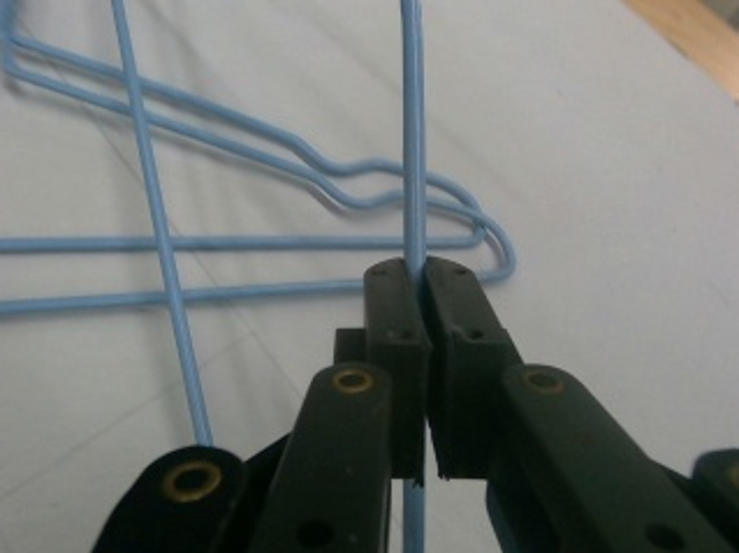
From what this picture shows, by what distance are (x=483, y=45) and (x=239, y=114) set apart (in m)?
0.138

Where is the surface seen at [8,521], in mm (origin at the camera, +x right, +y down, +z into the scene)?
(-106, 72, 146)

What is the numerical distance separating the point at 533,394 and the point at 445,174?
0.565 feet

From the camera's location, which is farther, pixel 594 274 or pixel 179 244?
pixel 594 274

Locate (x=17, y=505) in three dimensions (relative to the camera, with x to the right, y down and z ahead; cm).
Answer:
(-10.4, 6.8, 14.8)

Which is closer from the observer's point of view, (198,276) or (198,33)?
(198,276)

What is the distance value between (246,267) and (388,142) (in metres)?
0.088

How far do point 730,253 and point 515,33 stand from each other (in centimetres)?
15.9

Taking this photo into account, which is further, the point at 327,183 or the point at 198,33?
the point at 198,33

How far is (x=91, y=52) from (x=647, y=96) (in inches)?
11.10

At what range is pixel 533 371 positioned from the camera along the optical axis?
0.242 ft

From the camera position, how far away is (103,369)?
0.551ft

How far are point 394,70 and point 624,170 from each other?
0.125 m

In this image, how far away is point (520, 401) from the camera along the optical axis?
0.221 ft

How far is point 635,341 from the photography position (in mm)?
212

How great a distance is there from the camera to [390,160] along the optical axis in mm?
224

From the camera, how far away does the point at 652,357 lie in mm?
210

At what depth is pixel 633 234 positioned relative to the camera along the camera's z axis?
0.772ft

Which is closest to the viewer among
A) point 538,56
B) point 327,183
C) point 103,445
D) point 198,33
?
point 103,445

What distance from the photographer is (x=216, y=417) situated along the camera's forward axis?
0.169m

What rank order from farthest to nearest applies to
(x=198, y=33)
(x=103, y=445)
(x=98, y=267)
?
1. (x=198, y=33)
2. (x=98, y=267)
3. (x=103, y=445)

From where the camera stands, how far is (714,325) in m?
0.223

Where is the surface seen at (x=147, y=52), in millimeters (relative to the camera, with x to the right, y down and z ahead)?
(-100, -101, 225)
